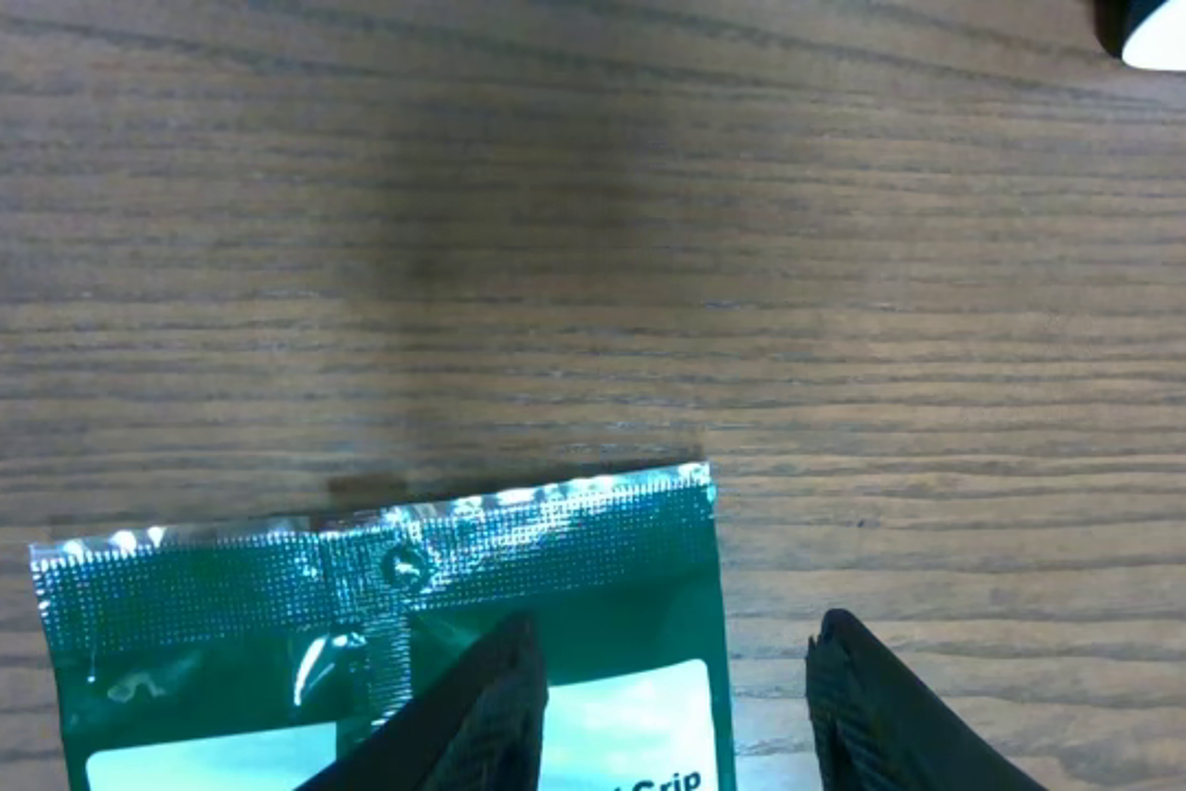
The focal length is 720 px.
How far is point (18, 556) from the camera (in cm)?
14.7
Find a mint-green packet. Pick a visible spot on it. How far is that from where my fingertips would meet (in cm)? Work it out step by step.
Where the fingertips would meet: pixel (668, 648), depth ≈ 9.5 cm
Mint-green packet: pixel (247, 636), depth ≈ 14.8 cm
Ahead = object depth - fingertip depth = 14.8 - 9.5 = 5.3 cm
Right of the fingertips ≈ -8.8 cm
Down from the fingertips ≈ 1.6 cm
Straight-line distance = √(ahead² + right² + down²) = √(5.3² + (-8.8)² + 1.6²) = 10.4 cm
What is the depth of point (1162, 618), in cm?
20.1
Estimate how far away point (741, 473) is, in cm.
17.6
